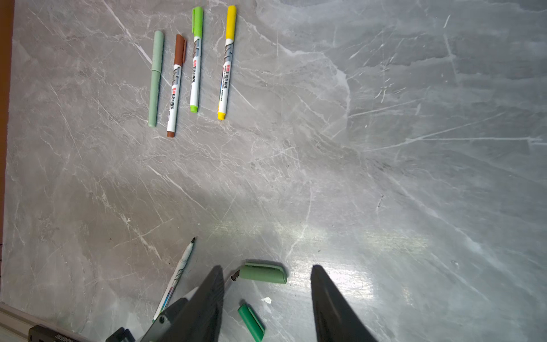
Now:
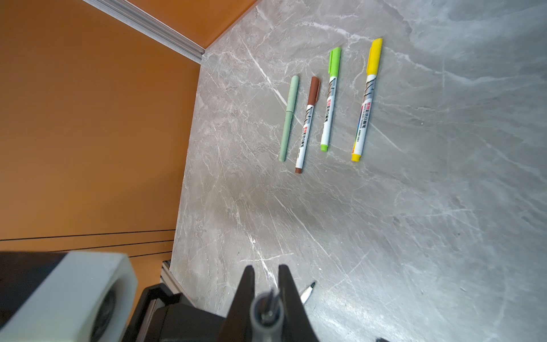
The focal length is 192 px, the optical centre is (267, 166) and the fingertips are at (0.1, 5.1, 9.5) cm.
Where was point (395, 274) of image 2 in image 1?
[254, 207]
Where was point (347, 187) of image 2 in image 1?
[216, 144]
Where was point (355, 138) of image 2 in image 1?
[219, 98]
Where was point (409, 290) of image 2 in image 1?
[263, 216]
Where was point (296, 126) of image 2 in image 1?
[165, 88]
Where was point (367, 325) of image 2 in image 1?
[238, 254]
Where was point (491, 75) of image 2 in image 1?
[302, 50]
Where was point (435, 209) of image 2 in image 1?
[275, 151]
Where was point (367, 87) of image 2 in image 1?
[226, 50]
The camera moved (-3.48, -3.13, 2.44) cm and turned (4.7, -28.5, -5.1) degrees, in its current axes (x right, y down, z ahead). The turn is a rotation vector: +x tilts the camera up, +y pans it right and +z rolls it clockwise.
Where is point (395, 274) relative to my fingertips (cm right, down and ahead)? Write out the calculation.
Same point in image 1: (254, 207)
Lens distortion: small
Without the rotation = (254, 207) rotated by (-4.7, 28.5, 5.1) degrees = (351, 232)
Shift in x = 351 − 395 = -44 px
Pixels from centre = 351 − 267 = 84 px
Depth = (focal length × move right − pixels from centre × move ahead) ÷ shift = (192 × (-3.48) − 84 × 2.44) ÷ (-44) = (-668.16 − 204.96) ÷ (-44) = -873.12 ÷ (-44) = 19.8 cm
Right of the camera ≈ 13.2 cm
Down from the camera ≈ 10.3 cm
Offset = (right, down, depth) − fingertips = (13.2, 10.3, 19.8) − (0.1, 5.1, 9.5) = (13.1, 5.2, 10.3) cm
Is that point where the fingertips would close? no
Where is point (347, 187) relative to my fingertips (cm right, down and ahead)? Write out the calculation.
Same point in image 1: (216, 144)
Lens distortion: small
Without the rotation = (216, 144) rotated by (-4.7, 28.5, 5.1) degrees = (315, 160)
Shift in x = 315 − 347 = -32 px
Pixels from centre = 315 − 267 = 48 px
Depth = (focal length × move right − pixels from centre × move ahead) ÷ shift = (192 × (-3.48) − 48 × 2.44) ÷ (-32) = (-668.16 − 117.12) ÷ (-32) = -785.28 ÷ (-32) = 24.5 cm
Right of the camera ≈ 10.2 cm
Down from the camera ≈ 2.4 cm
Offset = (right, down, depth) − fingertips = (10.2, 2.4, 24.5) − (0.1, 5.1, 9.5) = (10.1, -2.7, 15.0) cm
Is that point where the fingertips would close? no
